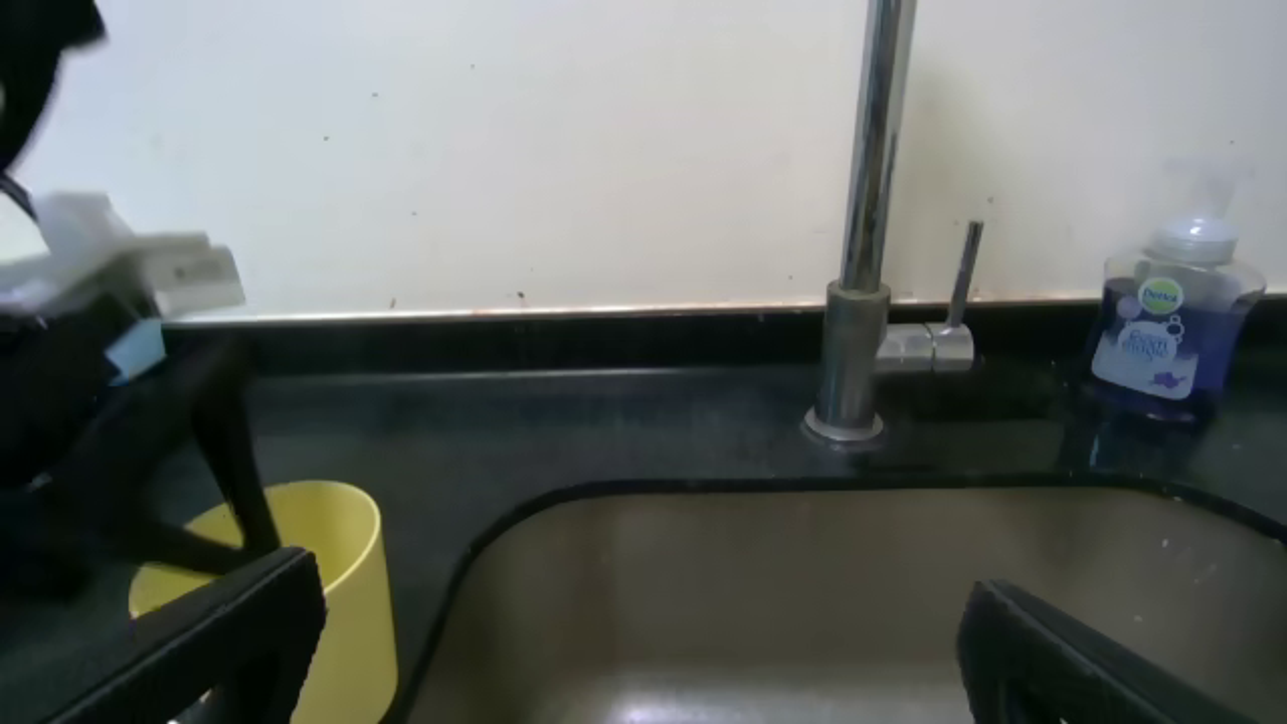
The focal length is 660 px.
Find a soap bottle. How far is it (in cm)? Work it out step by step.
Position in the image: (1181, 292)
Opposite edges: (1130, 409), (1211, 214)
Size in pixels = sqrt((1211 - 1130)^2 + (409 - 214)^2) = 211 px
Real size ≈ 12.9 cm
Depth = focal length * real size / size in pixels = 660 * 12.9 / 211 = 40.4 cm
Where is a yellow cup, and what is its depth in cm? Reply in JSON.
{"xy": [324, 511], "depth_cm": 25.8}
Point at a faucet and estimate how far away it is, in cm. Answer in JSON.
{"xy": [869, 348], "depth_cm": 38.6}
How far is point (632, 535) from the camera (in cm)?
37.2
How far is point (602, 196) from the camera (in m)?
0.462
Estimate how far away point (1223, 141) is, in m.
0.439
